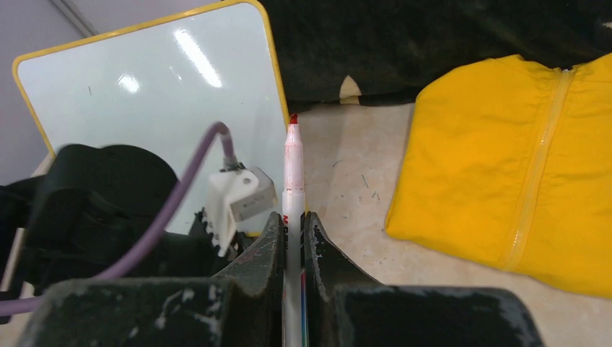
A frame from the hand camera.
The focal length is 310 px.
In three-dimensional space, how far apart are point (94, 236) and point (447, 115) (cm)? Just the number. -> 40.9
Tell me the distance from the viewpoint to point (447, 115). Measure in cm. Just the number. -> 41.6
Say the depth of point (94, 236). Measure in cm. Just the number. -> 18.5
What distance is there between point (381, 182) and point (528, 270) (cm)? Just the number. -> 19.7
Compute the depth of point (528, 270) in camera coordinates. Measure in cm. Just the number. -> 31.6
